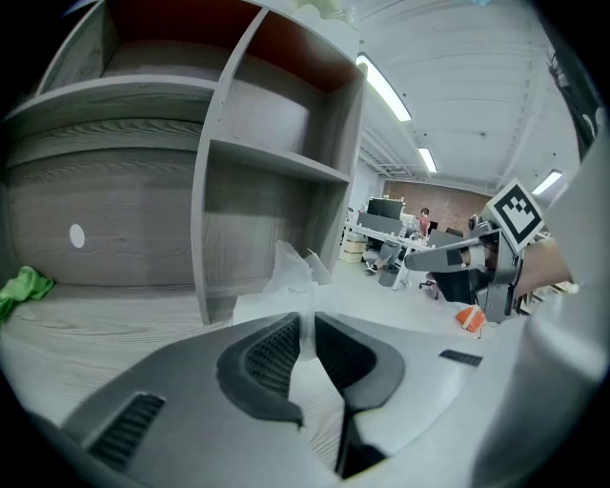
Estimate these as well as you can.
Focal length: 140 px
> At what distance from the camera does point <424, 283> appear?
About 215 cm.
> How far is point <379, 186> from where the picture was taken?
About 423 cm.
> What's the range from the camera to point <223, 307>?
About 24 cm.
> How far into the scene is point <381, 224>, counting from the camera?
About 209 cm.
> Point <365, 131> is how far from the camera?
About 237 cm.
